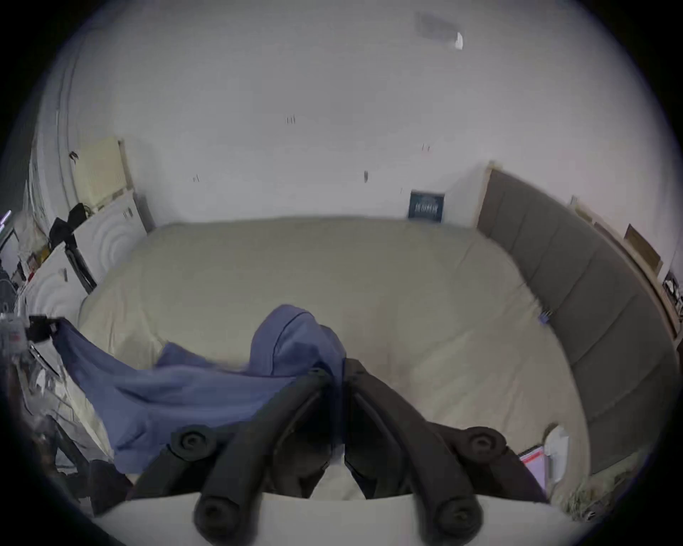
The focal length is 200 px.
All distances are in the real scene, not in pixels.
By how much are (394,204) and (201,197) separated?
1.108 meters

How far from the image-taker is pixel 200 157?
830 millimetres

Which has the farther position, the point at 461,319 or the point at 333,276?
the point at 333,276

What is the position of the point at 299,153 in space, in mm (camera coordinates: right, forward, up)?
(-197, 818, 559)

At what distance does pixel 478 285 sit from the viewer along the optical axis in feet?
1.773

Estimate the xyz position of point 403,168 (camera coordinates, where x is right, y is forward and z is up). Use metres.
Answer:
(0.281, 0.818, 0.480)

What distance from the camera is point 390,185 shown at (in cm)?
87.4

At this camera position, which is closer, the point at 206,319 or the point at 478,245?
the point at 206,319

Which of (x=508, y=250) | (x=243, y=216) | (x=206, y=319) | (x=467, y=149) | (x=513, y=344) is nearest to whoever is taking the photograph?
(x=513, y=344)

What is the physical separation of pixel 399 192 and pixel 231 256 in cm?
79.2

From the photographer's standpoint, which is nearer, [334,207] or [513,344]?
[513,344]

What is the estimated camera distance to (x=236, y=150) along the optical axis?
2.669ft

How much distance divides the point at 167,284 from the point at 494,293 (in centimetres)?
110.7

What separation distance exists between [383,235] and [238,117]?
916 mm

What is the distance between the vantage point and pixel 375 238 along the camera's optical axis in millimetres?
813

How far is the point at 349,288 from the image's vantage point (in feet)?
1.869

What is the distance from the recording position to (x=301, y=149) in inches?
31.84

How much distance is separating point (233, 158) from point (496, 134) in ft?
4.308

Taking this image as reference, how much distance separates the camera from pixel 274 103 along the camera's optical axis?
0.672m

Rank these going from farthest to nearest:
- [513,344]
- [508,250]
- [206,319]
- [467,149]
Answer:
[467,149]
[508,250]
[206,319]
[513,344]

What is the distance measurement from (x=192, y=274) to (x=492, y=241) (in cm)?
119.6

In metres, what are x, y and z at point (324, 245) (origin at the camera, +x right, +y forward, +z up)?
(-0.068, 0.771, 0.108)

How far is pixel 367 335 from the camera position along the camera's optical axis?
444 mm
